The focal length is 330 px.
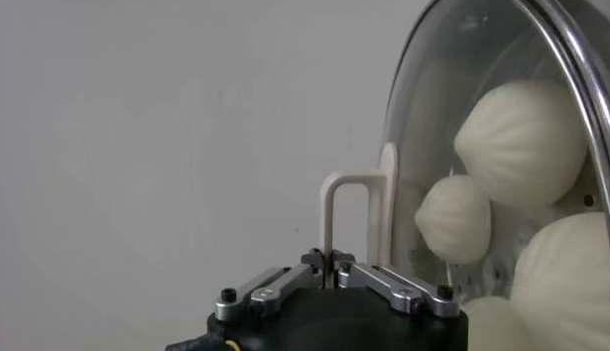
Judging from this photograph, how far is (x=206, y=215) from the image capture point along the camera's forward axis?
552mm

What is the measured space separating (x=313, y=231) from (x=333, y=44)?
31.3cm

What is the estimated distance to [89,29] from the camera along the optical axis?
1.758 feet

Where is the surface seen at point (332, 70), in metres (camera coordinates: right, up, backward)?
(0.046, 0.171, -0.536)

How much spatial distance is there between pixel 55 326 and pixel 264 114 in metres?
0.518

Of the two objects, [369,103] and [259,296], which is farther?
[369,103]

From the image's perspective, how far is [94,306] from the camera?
562mm

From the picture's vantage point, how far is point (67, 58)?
1.767 feet

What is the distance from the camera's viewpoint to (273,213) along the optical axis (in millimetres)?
552

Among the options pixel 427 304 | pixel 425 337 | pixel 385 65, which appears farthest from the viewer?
pixel 385 65

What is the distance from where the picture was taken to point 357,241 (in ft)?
1.828

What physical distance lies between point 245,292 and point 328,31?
0.475 meters

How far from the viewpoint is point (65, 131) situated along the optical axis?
0.545 m

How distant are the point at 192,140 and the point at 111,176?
0.152 metres

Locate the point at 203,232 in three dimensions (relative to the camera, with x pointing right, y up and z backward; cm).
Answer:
(-17.2, -9.7, -55.3)

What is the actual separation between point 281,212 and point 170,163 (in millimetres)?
203

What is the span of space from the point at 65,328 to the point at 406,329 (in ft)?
2.166

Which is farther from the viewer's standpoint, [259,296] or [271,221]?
[271,221]

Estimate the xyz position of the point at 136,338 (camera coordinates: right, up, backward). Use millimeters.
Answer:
(-297, -287, -568)

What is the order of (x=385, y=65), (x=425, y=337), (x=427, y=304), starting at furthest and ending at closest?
1. (x=385, y=65)
2. (x=427, y=304)
3. (x=425, y=337)

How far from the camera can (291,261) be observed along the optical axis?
0.565 m

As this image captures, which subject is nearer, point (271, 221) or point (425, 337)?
point (425, 337)

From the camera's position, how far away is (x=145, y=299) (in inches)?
22.13
